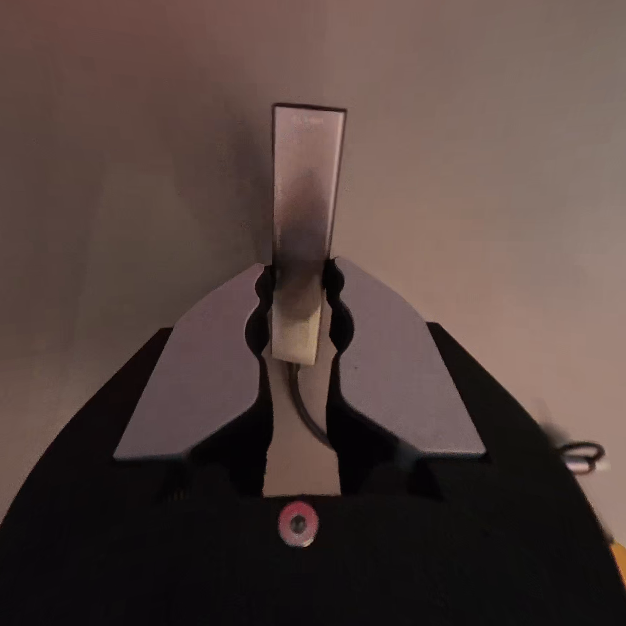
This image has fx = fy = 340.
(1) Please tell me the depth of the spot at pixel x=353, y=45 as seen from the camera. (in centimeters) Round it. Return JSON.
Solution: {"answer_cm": 13}
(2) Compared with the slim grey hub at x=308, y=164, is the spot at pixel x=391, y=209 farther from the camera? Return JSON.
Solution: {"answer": true}
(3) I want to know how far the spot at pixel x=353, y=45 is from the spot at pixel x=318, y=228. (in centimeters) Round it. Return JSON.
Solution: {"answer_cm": 8}
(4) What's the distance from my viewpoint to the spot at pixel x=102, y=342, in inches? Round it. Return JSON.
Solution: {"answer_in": 6}
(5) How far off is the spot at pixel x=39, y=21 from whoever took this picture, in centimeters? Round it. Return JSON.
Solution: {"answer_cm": 12}
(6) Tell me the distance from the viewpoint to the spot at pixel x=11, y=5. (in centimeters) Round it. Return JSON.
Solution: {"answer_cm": 12}
